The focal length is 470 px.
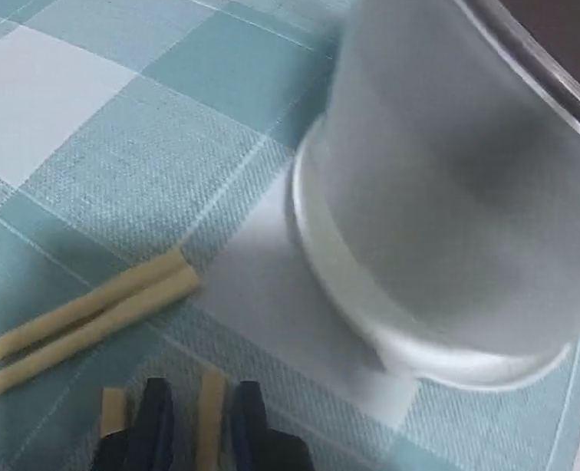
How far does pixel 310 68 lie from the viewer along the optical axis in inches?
7.27

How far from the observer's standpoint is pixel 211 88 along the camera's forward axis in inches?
6.58

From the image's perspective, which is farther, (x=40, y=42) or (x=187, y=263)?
(x=40, y=42)

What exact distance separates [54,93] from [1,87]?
0.076ft

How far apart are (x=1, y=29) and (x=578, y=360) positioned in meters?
0.268

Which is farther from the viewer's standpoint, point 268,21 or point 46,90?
point 268,21

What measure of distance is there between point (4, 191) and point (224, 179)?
7.0cm

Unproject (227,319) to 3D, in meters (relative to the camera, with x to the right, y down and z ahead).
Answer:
(-0.016, 0.022, 0.124)

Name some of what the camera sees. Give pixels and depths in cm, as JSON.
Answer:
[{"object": "divided holder", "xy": [522, 139], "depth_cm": 6.6}]

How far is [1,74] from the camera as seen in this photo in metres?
0.152

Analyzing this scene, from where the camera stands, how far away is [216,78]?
0.171 metres

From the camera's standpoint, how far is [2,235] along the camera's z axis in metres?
0.120

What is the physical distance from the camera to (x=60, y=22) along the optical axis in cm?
17.4

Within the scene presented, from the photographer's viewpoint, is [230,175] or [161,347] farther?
[230,175]

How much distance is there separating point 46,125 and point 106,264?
0.060 metres

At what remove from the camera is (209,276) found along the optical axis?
12.9cm

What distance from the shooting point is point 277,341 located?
12.4 centimetres

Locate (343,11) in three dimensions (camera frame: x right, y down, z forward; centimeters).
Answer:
(3.0, -11.0, 21.5)
